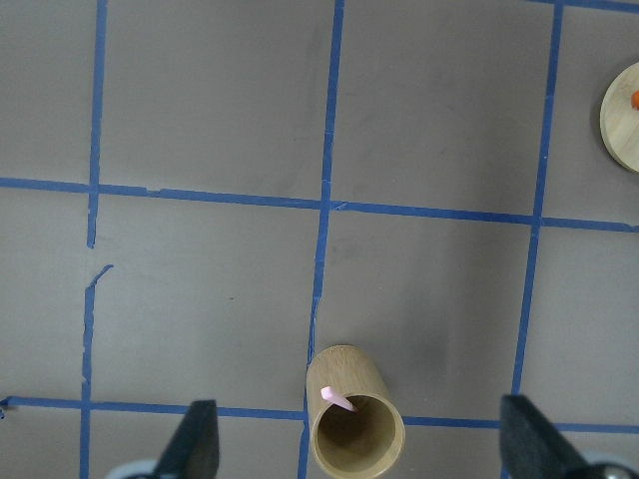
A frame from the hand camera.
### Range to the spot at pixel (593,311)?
around 20.8 inches

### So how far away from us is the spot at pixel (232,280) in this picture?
around 19.9 inches

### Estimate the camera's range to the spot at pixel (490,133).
around 19.8 inches

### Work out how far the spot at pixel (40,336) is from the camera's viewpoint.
around 19.7 inches

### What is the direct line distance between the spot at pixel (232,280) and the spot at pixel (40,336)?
around 8.5 inches

